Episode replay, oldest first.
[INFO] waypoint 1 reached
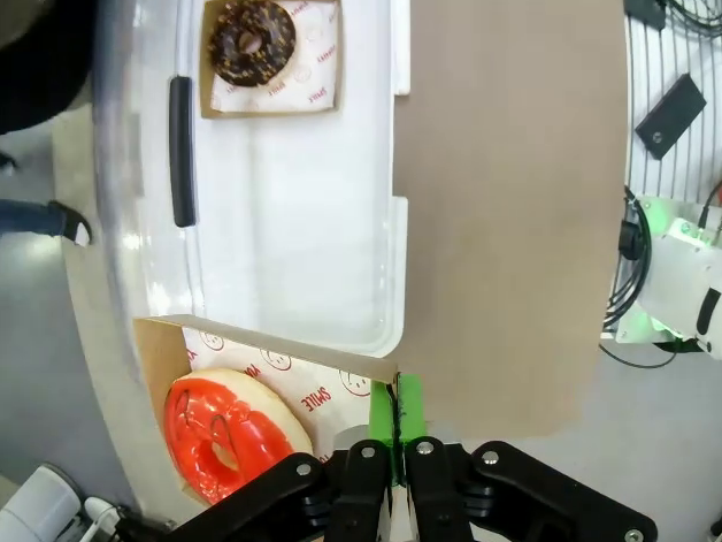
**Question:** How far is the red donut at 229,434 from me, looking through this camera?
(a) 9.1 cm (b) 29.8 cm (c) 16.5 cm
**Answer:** (c) 16.5 cm

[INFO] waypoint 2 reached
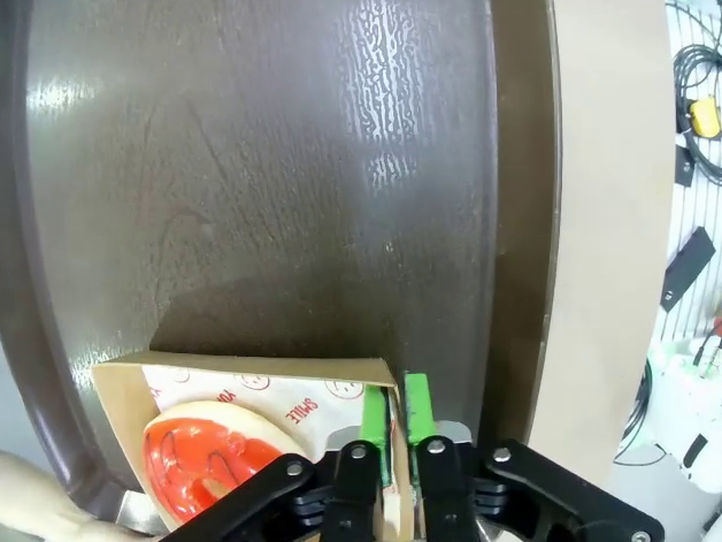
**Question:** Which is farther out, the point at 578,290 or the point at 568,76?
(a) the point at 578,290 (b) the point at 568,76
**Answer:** (a) the point at 578,290

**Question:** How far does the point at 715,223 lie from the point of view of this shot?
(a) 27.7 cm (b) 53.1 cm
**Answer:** (b) 53.1 cm

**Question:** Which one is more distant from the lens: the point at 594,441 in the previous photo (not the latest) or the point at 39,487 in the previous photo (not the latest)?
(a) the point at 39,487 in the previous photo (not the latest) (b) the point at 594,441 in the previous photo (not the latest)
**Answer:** (a) the point at 39,487 in the previous photo (not the latest)

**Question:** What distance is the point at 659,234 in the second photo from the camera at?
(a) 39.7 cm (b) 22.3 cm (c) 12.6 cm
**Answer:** (a) 39.7 cm

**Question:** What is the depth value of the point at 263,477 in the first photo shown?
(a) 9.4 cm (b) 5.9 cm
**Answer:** (a) 9.4 cm

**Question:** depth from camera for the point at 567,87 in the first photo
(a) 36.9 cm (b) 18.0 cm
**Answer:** (a) 36.9 cm

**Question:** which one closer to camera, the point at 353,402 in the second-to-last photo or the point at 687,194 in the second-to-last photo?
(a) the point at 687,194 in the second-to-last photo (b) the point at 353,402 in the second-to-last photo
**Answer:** (b) the point at 353,402 in the second-to-last photo

